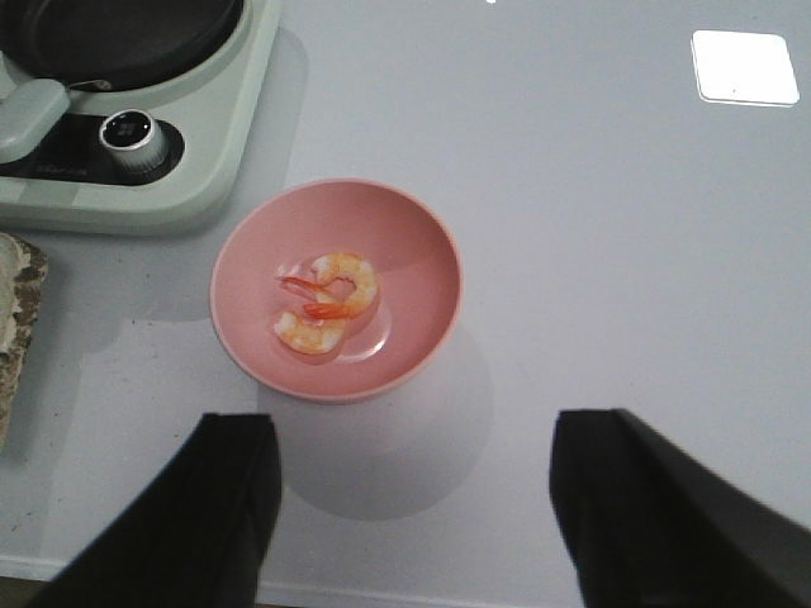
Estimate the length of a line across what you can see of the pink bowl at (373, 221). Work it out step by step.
True size ≈ 13.1 cm
Edges: (210, 290), (460, 290)
Apparent size = 460 − 210 = 250 px
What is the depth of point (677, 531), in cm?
8.1
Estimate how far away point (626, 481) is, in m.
0.09
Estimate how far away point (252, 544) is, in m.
0.09
